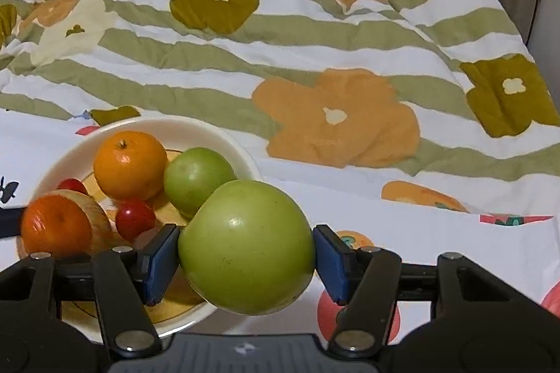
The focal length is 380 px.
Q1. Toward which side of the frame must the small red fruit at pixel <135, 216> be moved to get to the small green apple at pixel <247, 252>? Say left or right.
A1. Right

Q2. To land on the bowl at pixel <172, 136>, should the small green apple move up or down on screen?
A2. Up

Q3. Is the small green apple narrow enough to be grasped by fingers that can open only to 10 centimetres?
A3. Yep

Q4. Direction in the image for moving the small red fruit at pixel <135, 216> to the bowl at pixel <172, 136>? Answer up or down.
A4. Up

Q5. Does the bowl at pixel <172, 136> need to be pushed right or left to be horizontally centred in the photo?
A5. Right

